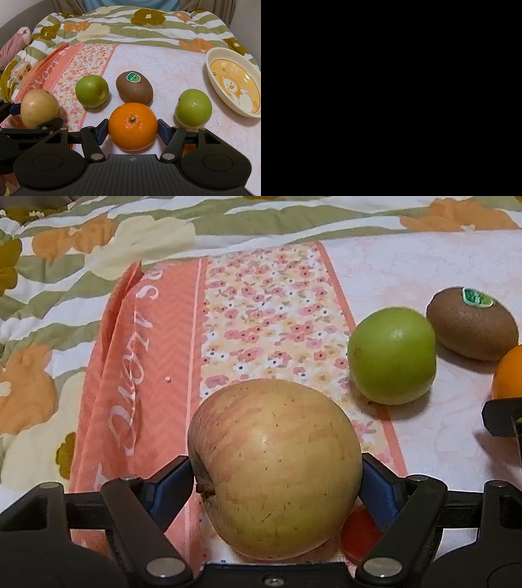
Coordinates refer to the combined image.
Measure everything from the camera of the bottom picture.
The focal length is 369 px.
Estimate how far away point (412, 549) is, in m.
0.066
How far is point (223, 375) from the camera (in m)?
0.236
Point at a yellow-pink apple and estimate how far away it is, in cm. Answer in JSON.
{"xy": [276, 467], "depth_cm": 11.0}
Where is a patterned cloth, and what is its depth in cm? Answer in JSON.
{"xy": [266, 312], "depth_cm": 27.1}
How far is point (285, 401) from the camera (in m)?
0.122
